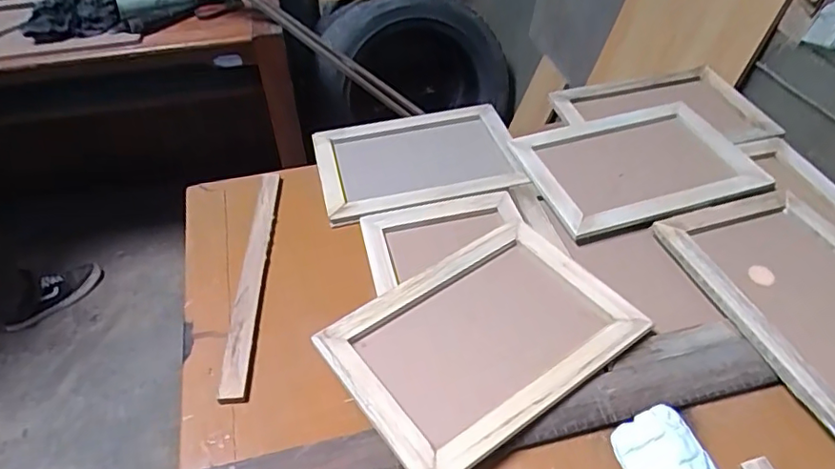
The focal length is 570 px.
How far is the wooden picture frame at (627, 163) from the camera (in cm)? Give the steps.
Opposite edges: (512, 142), (773, 183)
Physical span ≈ 36.7 cm
Apparent span = √((773 - 512)² + (183 - 142)²) = 264 px
Depth = focal length × physical span / apparent span = 570 × 36.7 / 264 = 79.2 cm
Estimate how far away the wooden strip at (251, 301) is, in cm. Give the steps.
Opposite edges: (267, 173), (230, 403)
Physical span ≈ 28.5 cm
Apparent span = √((267 - 230)² + (403 - 173)²) = 233 px
Depth = focal length × physical span / apparent span = 570 × 28.5 / 233 = 69.7 cm
